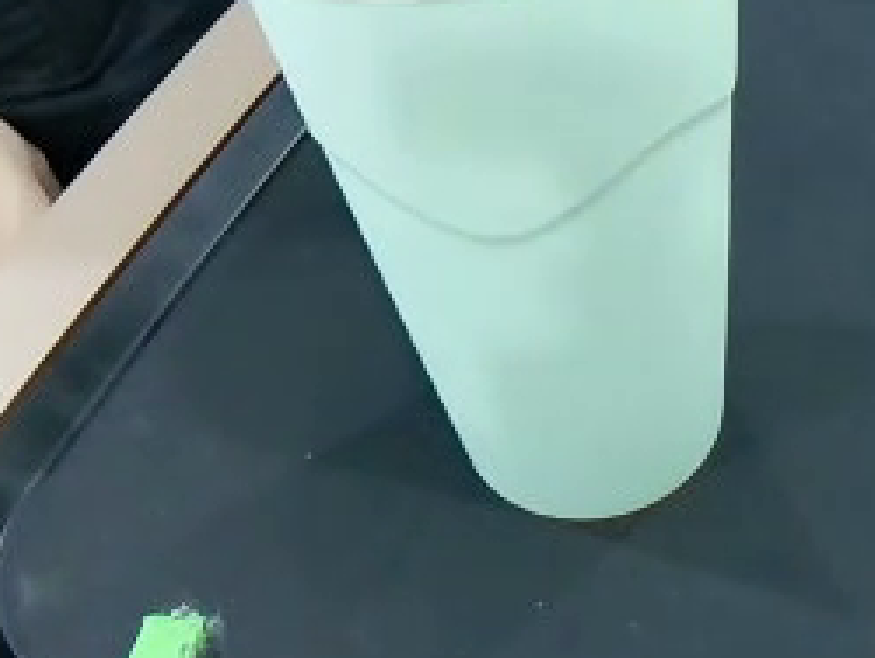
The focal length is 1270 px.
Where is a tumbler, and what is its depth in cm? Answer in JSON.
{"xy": [516, 127], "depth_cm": 19.1}
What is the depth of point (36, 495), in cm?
32.1
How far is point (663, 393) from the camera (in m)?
0.266
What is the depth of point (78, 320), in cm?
35.2
